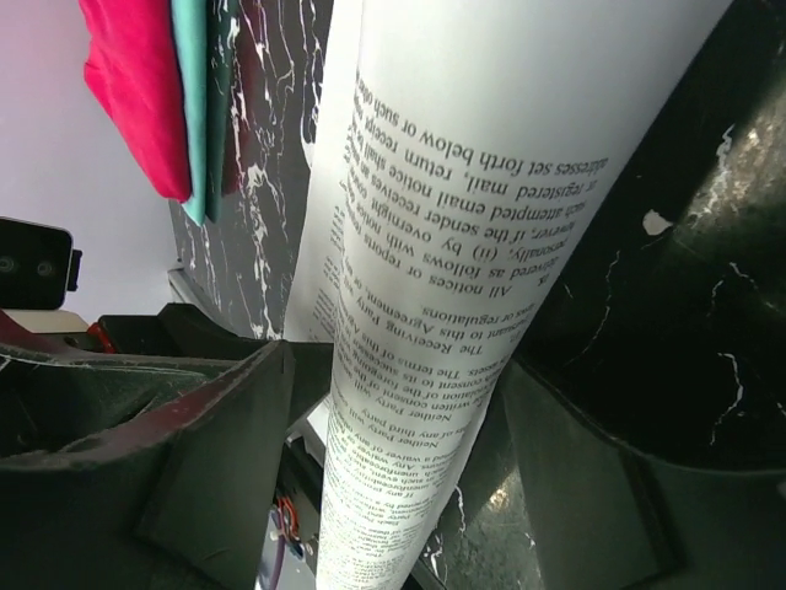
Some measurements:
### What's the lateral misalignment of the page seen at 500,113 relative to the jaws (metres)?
Looks like 0.02 metres right.

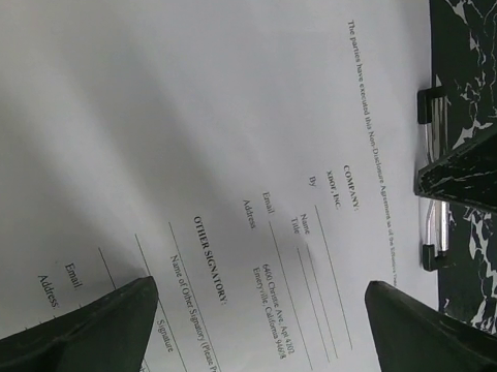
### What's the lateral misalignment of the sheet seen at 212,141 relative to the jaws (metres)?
Looks like 0.02 metres left.

